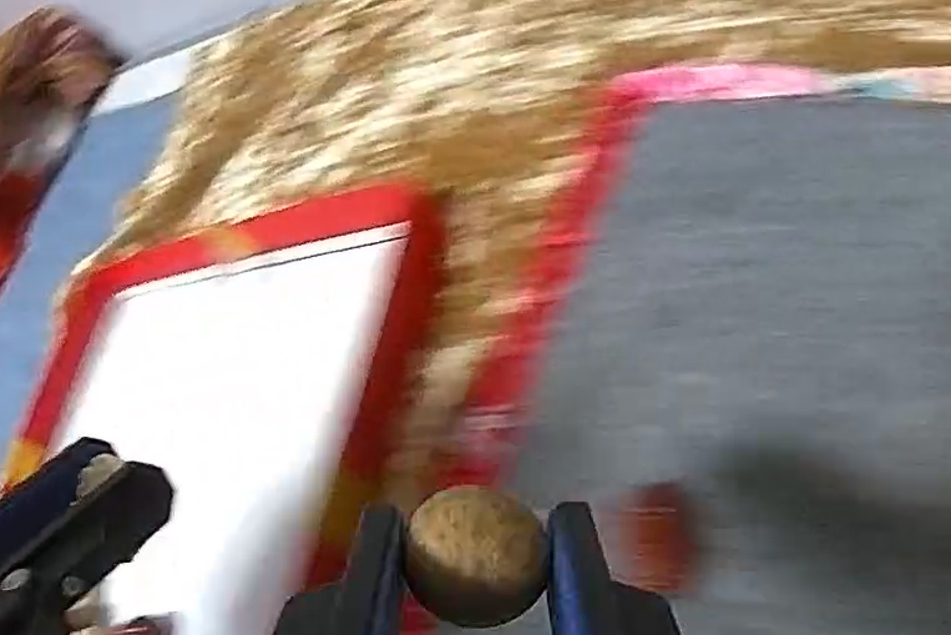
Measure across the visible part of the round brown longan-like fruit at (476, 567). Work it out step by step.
Physical span ≈ 2.1 cm
Opposite edges: (476, 487), (476, 628)
Apparent span = 628 - 487 = 141 px
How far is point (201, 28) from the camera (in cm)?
58.1
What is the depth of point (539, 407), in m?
0.222
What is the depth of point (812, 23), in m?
0.234
